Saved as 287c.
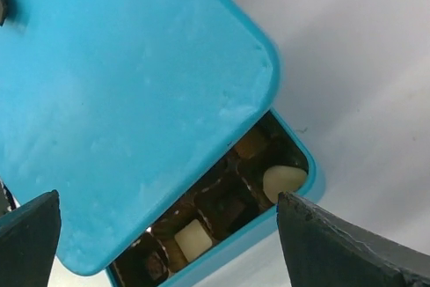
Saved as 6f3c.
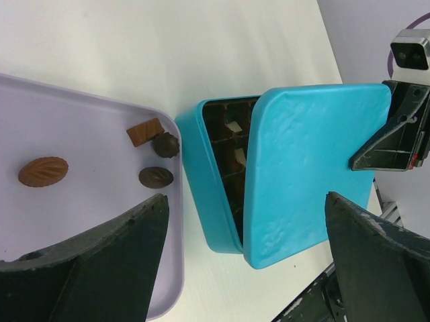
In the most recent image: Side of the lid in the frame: right.
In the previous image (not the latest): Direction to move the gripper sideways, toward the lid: left.
